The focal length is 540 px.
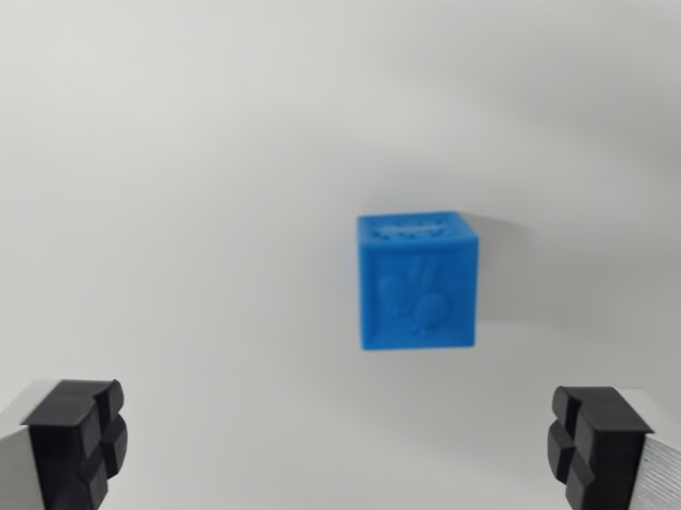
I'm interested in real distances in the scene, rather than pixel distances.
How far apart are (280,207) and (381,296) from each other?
0.257ft

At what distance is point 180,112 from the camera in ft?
0.902

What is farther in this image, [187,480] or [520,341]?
[187,480]

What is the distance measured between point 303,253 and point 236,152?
2.54 inches

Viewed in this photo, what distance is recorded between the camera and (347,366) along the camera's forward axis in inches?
12.53

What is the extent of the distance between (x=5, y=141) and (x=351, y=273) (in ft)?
0.628

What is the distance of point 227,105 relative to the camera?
274mm

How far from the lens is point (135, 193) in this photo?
0.287 m

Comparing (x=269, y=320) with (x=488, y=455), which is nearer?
(x=269, y=320)

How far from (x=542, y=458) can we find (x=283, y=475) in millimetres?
162

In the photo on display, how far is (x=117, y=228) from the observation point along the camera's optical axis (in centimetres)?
29.2

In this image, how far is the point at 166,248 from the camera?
11.65 inches

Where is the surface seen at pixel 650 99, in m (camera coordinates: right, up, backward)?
(0.153, 0.080, -0.275)

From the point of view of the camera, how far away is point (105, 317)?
30.7cm

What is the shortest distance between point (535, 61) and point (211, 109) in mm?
164

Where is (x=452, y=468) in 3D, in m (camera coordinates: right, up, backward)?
(0.065, -0.133, -0.340)

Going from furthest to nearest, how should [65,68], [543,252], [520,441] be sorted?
[520,441] → [543,252] → [65,68]

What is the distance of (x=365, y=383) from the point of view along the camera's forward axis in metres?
0.322

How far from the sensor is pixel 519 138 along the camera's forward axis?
0.280m

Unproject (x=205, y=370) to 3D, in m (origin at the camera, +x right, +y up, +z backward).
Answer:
(-0.084, -0.067, -0.318)

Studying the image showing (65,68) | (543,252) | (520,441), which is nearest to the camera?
(65,68)

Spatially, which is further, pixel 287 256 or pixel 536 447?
pixel 536 447

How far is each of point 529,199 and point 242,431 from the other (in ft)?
0.711
